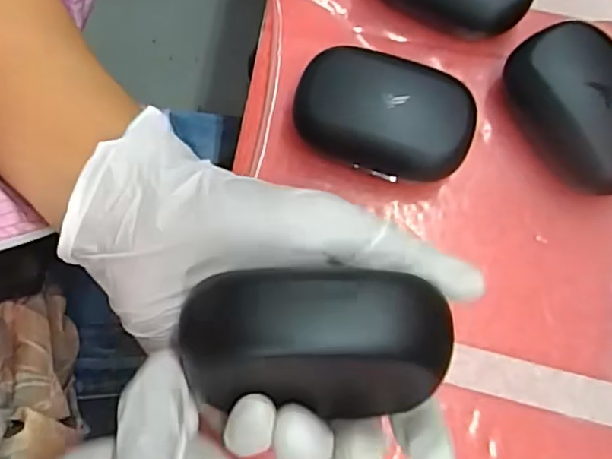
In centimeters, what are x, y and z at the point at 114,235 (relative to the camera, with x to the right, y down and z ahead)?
(-6.7, 0.2, 20.7)

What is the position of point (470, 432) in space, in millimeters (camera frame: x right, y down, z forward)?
(76, 94, 290)

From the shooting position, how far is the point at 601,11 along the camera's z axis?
0.334 metres

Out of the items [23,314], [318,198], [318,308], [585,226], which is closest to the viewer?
[318,308]

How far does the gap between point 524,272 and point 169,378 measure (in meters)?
0.192

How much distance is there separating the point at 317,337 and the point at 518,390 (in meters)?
0.159

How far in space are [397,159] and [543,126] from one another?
2.97 inches

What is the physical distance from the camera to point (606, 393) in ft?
0.972

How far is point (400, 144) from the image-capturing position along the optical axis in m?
0.284

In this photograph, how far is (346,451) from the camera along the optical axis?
0.194 meters

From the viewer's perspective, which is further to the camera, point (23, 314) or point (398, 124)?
point (398, 124)

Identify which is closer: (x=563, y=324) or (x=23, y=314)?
(x=23, y=314)

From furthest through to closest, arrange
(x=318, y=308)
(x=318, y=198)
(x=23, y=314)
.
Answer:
1. (x=23, y=314)
2. (x=318, y=198)
3. (x=318, y=308)

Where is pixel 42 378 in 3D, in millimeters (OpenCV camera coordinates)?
(-115, 65, 256)

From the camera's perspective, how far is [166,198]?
20.3cm

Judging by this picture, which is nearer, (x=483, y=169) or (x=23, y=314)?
(x=23, y=314)

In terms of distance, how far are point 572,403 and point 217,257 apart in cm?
19.4

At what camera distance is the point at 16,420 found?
23.5 cm

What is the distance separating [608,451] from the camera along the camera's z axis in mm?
292

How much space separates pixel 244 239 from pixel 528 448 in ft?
0.598

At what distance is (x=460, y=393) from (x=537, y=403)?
0.116 feet

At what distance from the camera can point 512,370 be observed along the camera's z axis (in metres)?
0.296

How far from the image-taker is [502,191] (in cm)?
31.5
